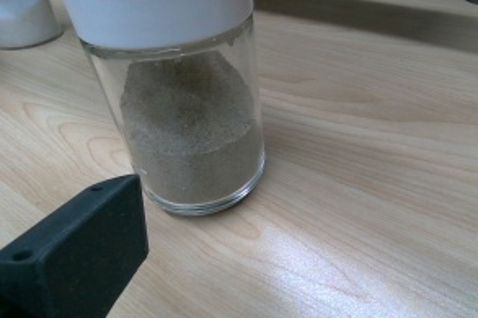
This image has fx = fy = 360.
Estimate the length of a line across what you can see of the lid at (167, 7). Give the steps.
Real span ≈ 5.5 cm
Endpoints: (66, 7), (252, 7)
Apparent span = 252 - 66 = 186 px
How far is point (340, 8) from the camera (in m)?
0.353
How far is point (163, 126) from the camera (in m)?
0.124
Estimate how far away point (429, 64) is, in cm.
26.5
